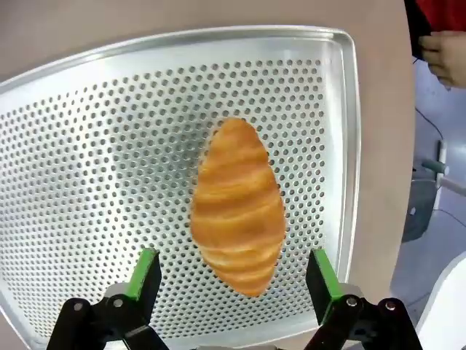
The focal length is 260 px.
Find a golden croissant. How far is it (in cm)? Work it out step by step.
Position in the image: (239, 211)
Edge pixels: (191, 207), (284, 207)
Size in pixels = 284 - 191 = 93 px
Actual size ≈ 6.4 cm
Depth = focal length × actual size / size in pixels = 260 × 6.4 / 93 = 17.9 cm
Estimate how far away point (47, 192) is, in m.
0.184
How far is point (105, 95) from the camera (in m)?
0.172
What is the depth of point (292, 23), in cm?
17.8
